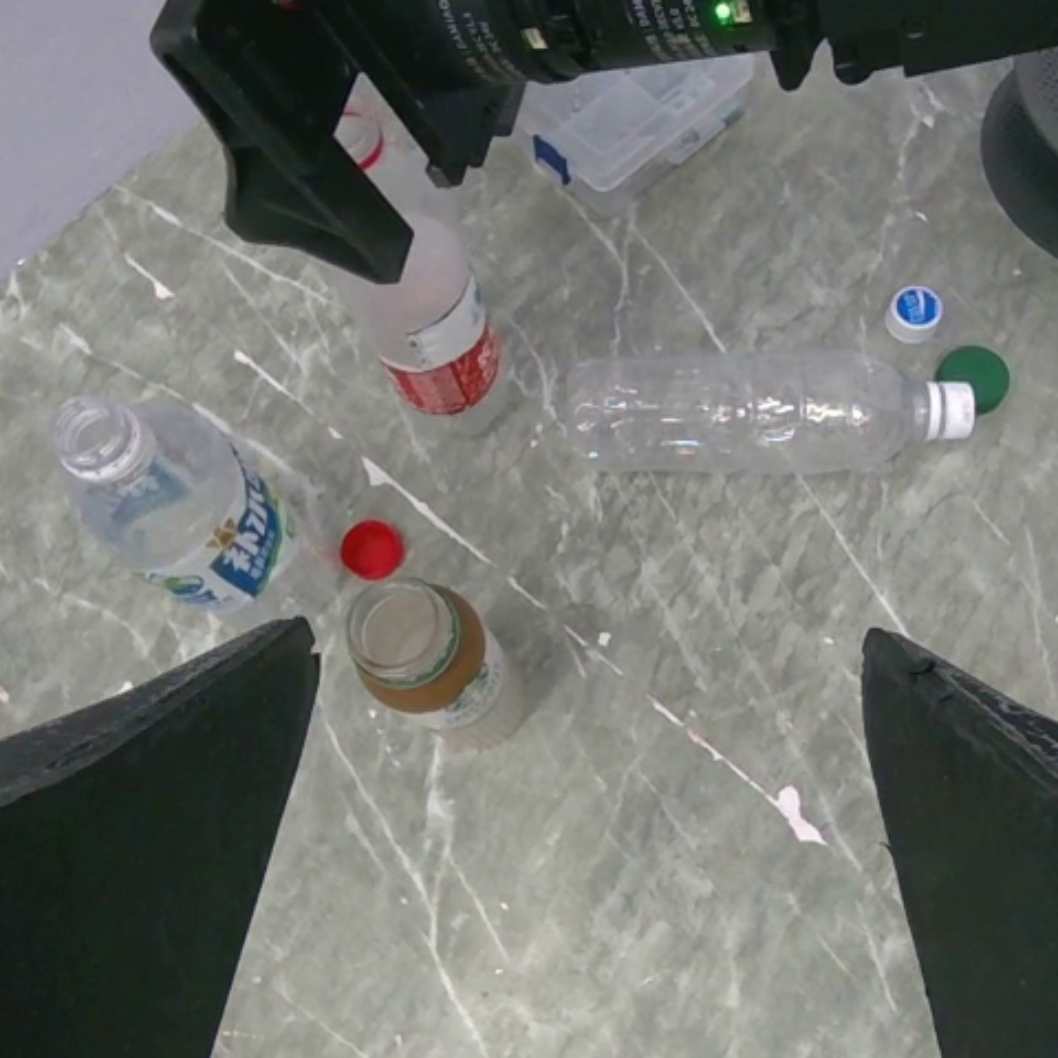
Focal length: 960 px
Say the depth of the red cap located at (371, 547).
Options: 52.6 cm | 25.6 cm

52.6 cm

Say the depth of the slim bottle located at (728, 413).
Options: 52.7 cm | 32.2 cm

52.7 cm

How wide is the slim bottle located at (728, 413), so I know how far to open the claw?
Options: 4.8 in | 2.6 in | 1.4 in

2.6 in

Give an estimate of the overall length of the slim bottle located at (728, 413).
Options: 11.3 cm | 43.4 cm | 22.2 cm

22.2 cm

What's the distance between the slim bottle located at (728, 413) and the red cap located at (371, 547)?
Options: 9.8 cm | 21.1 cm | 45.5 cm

21.1 cm

